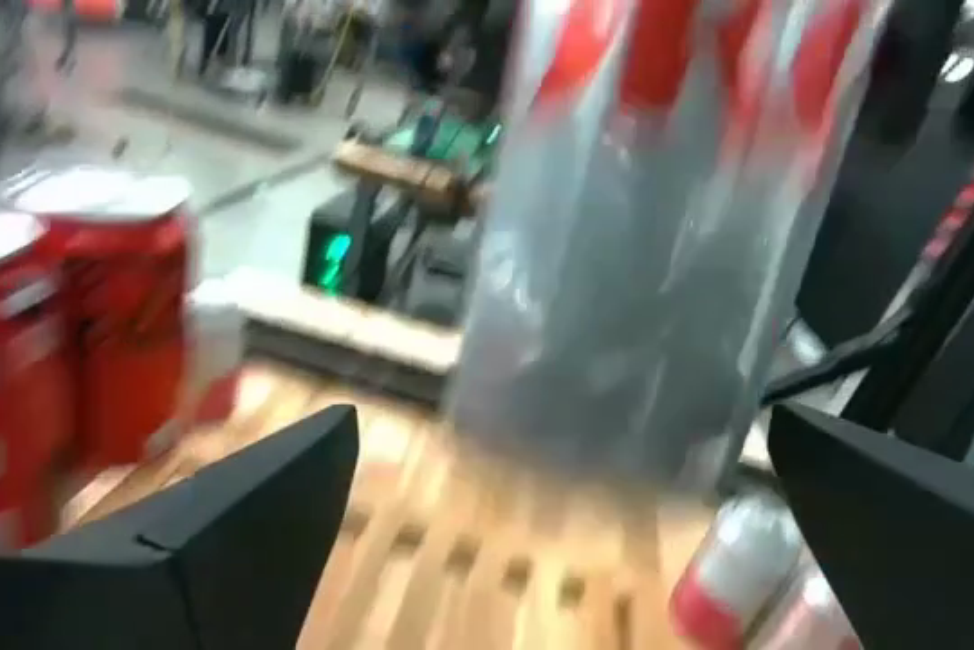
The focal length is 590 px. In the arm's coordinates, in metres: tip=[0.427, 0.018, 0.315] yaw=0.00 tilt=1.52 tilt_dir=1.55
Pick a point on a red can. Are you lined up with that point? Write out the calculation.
Red can: at (109, 208)
Where the gripper would land if lowered vertically: below the image
Gap right in the image ≈ -0.158 m
Gap up in the image ≈ 0.118 m
Image right, in the arm's axes = (cos(yaw), sin(yaw)) = (cos(0.00), sin(0.00)) = (1.000, 0.000)
Image up, in the arm's axes = (-sin(yaw), cos(yaw)) = (0.000, 1.000)
Move = gap right × image right + gap up × image up = -0.158 × (1.000, 0.000) + 0.118 × (0.000, 1.000) = (-0.158, 0.118) m
Target = tip + move = (0.427, 0.018) + (-0.158, 0.118) = (0.269, 0.136) m
Length of the move = √((-0.158)² + 0.118²) = 0.197 m
Lined up (within 0.02 m)? 0.197 ≥ 0.02, so no
